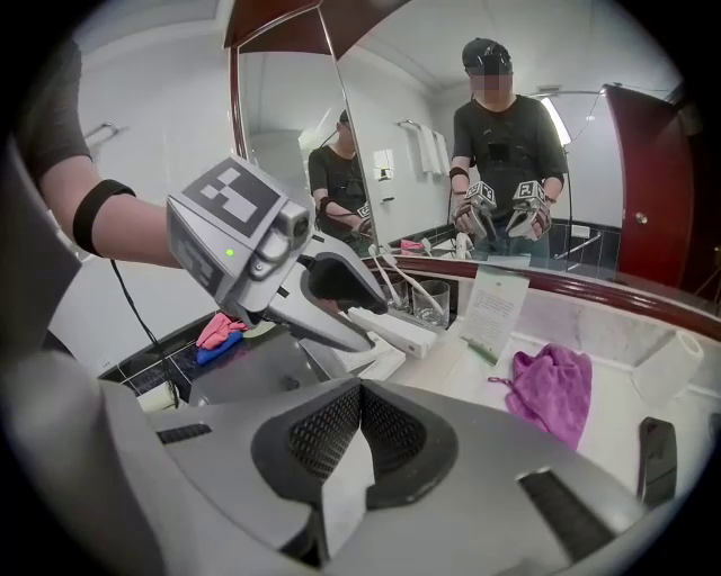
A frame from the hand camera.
How far is the surface at (227, 263) away from the surface at (415, 276) in inches? Reply in plain English.
=> Best guess: 15.4 in.
For this image, is the surface at (415, 276) less than 8 in away from the camera? Yes or no?
=> No.
So how much further back is the surface at (207, 352) than the surface at (291, 305), then in inches? Reply in plain English.
=> Roughly 10.2 in.
Which of the surface at (232, 348) or the surface at (227, 263) is the shorter distance from the camera? Reply in plain English.
=> The surface at (227, 263), I think.
Which is nearer in depth, the surface at (358, 165) or the surface at (465, 146)? Reply in plain English.
=> The surface at (358, 165) is closest.
Distance from the surface at (465, 146) to the surface at (207, 352) in inches? Reply in plain English.
=> Just about 50.6 in.
